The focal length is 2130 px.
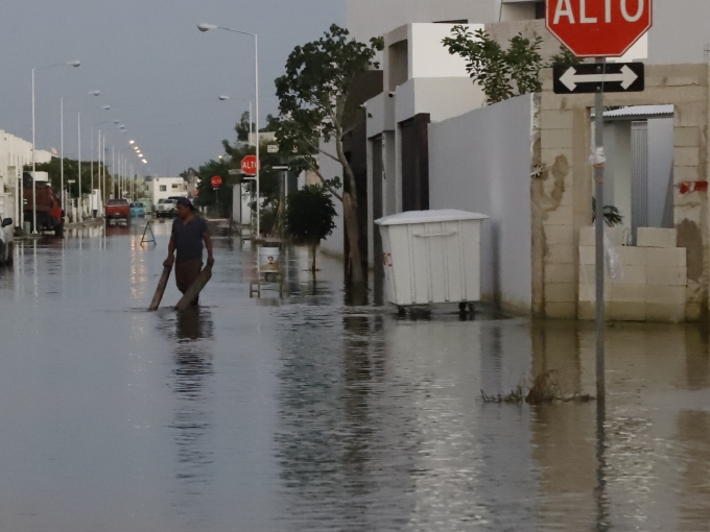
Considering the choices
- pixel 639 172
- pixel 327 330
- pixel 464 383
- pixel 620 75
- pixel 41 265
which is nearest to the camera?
pixel 620 75

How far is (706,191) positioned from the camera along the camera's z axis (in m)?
28.0

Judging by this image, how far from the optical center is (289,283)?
144 feet

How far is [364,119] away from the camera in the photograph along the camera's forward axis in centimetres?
5976

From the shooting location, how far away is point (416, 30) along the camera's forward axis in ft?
160

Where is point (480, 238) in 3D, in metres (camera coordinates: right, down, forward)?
(1.84, -0.41, 31.54)

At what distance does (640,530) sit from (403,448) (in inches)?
146

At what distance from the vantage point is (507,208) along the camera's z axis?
103ft

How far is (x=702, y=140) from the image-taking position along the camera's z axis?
28.1 metres

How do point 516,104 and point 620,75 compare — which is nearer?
point 620,75

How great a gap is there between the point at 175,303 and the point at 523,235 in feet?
22.2

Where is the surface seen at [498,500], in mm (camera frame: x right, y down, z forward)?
(781, 1281, 11755)

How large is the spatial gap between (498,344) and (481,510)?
42.8 feet

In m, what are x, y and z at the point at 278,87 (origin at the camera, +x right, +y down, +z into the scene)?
(-1.90, -4.45, 53.02)

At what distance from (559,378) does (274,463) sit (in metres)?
6.23

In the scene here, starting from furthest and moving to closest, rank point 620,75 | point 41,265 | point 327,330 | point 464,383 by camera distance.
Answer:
point 41,265 → point 327,330 → point 464,383 → point 620,75

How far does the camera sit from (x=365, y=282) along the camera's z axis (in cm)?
4340

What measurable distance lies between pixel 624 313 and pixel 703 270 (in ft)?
3.76

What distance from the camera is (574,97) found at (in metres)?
29.3

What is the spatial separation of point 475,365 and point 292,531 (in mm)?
10679

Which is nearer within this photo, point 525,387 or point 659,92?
point 525,387

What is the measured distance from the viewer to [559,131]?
29056mm

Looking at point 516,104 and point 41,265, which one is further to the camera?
point 41,265
